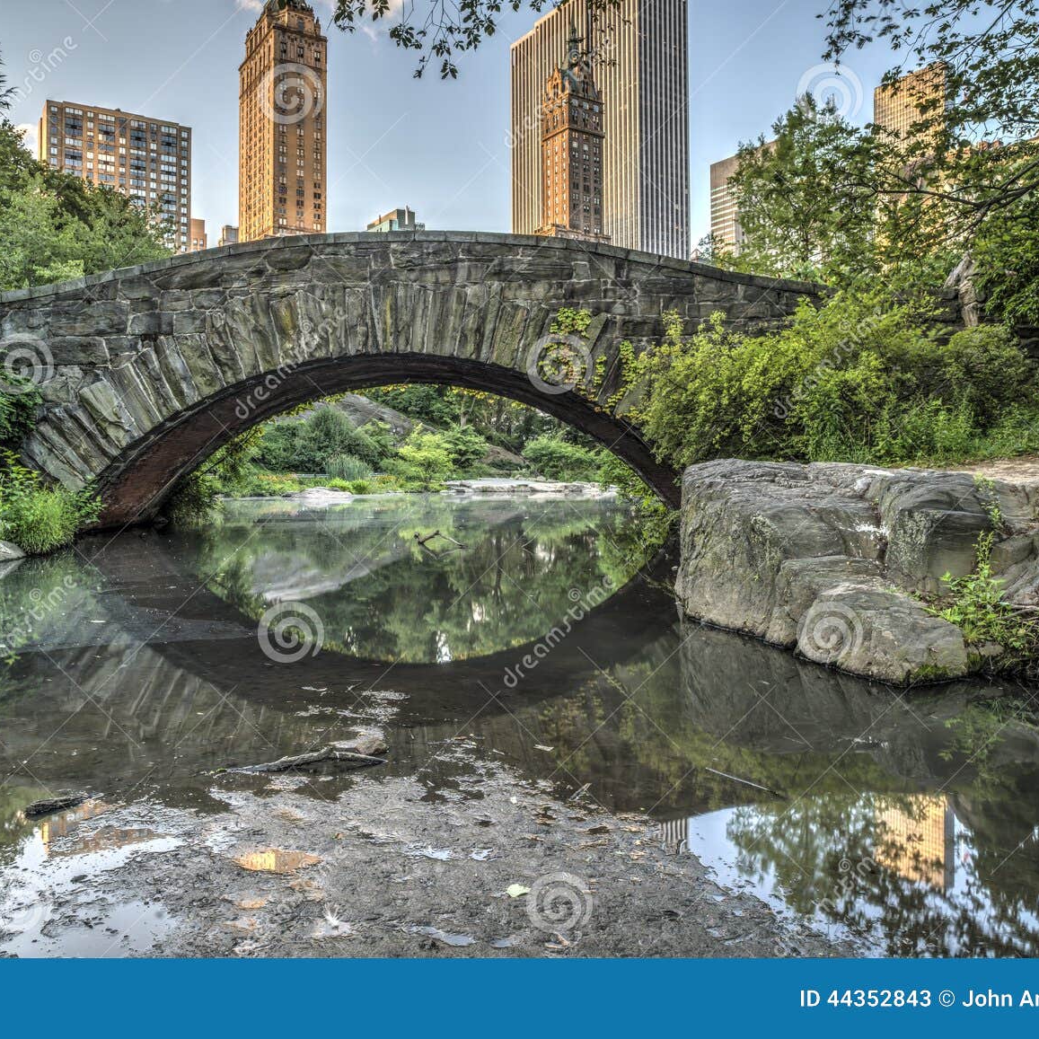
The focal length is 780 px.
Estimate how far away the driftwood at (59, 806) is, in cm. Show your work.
Edges: (22, 814), (89, 797)
Actual span ≈ 21.1 cm
Span in the image = √((89 - 22)² + (814 - 797)²) = 69 px
Depth = focal length × actual span / span in the image = 780 × 21.1 / 69 = 238.5 cm
